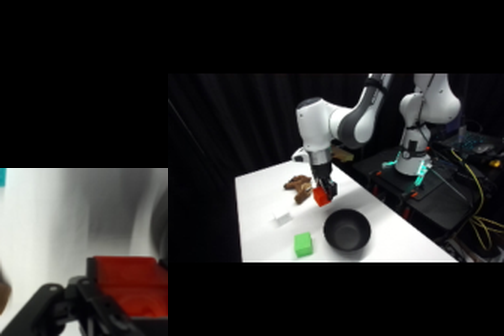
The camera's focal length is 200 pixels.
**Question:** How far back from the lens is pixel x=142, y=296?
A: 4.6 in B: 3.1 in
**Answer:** A

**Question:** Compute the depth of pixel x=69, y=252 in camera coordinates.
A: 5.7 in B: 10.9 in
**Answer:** B

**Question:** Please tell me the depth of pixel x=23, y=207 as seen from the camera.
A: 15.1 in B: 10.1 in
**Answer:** B

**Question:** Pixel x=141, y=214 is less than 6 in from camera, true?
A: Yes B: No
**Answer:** B

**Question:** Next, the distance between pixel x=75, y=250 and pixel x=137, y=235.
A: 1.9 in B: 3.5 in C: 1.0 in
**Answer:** B

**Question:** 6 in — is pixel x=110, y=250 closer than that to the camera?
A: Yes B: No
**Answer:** B

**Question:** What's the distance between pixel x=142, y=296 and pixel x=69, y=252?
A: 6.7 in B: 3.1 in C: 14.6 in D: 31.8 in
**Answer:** A

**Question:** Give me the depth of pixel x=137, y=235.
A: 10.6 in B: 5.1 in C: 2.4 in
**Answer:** A

